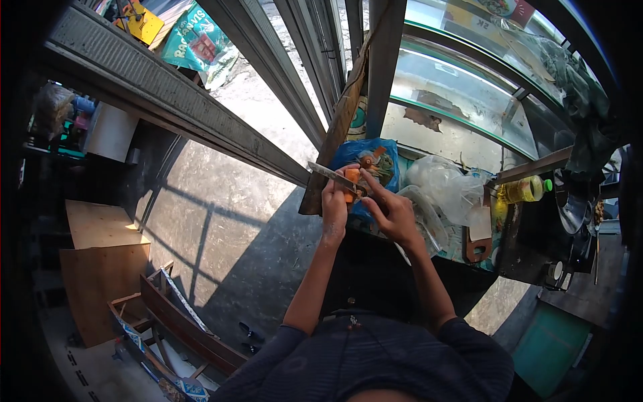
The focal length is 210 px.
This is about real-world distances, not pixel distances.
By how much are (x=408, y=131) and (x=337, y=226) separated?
42.9 centimetres

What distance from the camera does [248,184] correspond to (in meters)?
1.567

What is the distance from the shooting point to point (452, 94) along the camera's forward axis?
556mm

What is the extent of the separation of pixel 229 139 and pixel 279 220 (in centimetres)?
138.0

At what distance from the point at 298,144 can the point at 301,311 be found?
4.387 feet

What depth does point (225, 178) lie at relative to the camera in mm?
1591

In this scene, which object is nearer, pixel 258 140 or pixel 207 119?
pixel 207 119

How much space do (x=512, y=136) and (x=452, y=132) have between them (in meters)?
0.302

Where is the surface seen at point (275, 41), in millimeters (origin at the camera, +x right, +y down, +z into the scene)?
(-57, -193, 195)

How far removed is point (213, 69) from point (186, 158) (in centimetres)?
104.2

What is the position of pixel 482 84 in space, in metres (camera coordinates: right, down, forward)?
(0.479, -0.339, 0.402)

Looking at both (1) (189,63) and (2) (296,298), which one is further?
(1) (189,63)

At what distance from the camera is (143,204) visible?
1882mm

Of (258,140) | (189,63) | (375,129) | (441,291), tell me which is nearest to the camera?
(258,140)

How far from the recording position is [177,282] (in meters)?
1.694

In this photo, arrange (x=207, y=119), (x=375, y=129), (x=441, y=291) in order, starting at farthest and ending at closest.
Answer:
(x=375, y=129) → (x=441, y=291) → (x=207, y=119)

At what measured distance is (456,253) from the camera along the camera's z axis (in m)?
0.553

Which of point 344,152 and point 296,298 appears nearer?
point 296,298

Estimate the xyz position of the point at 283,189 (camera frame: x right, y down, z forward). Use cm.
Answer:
(-28.7, -6.1, 152.2)

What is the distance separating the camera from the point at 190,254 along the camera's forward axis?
1.631 metres

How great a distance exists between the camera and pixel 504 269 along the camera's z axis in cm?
50.9

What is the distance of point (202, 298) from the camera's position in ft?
5.311

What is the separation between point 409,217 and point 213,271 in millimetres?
1813
